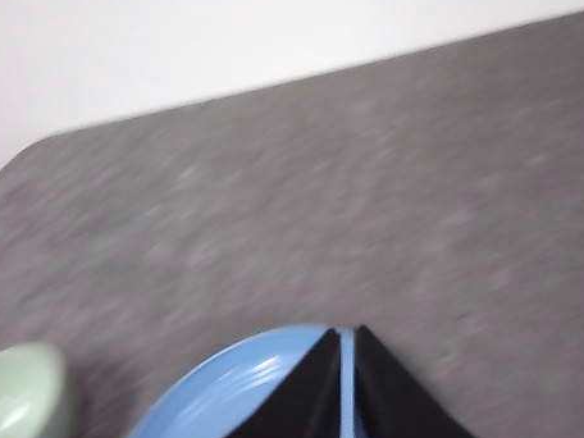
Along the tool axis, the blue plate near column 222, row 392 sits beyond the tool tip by 8.6 in.
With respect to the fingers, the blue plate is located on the left.
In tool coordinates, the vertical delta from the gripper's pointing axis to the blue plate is 7.4 in down.
